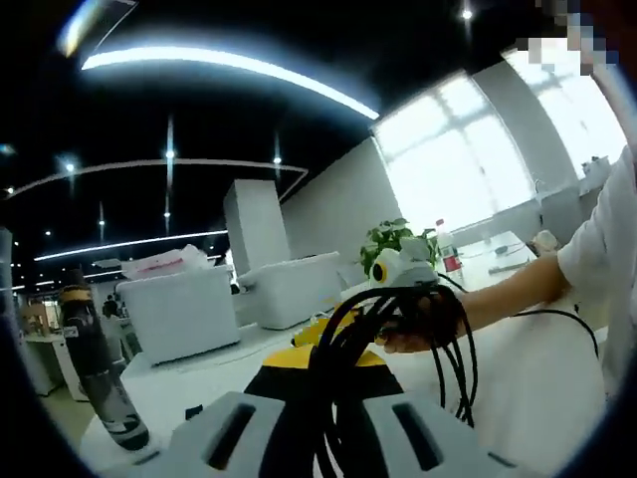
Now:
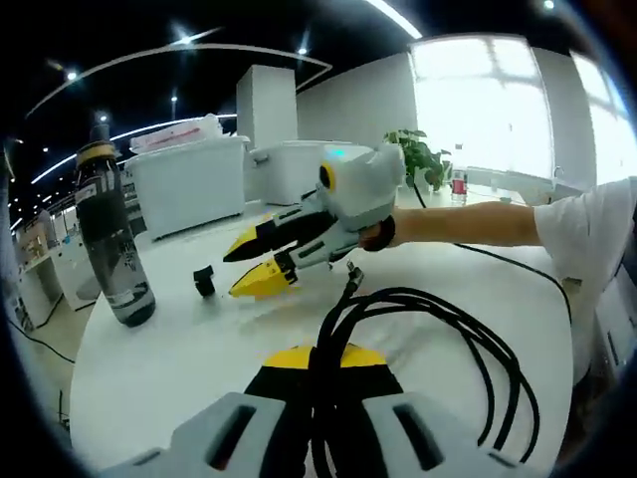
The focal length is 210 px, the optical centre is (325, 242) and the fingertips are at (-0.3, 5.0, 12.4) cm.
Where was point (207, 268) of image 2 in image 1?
[198, 407]
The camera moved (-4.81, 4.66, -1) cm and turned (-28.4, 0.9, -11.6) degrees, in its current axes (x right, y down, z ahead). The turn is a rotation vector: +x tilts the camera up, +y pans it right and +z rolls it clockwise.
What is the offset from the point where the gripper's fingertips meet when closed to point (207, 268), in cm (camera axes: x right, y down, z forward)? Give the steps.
Same point in image 1: (198, 407)
Lens distortion: too large to triangulate
Estimated depth ~ 30.4 cm
Right of the camera ~ -19.3 cm
Down from the camera ~ 4.2 cm
Offset = (right, down, depth) - fingertips = (-19.3, 4.2, 30.4) - (-0.3, 5.0, 12.4) = (-19.0, -0.8, 18.0) cm
Between the fingers? no
